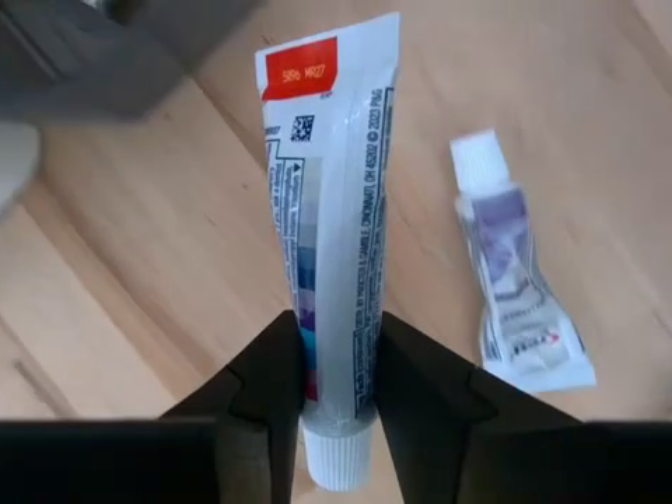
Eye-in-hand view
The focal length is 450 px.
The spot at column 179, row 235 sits 182mm from the camera.
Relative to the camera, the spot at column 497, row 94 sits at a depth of 171mm.
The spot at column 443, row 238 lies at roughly 179mm from the camera.
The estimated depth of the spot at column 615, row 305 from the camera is 181mm.
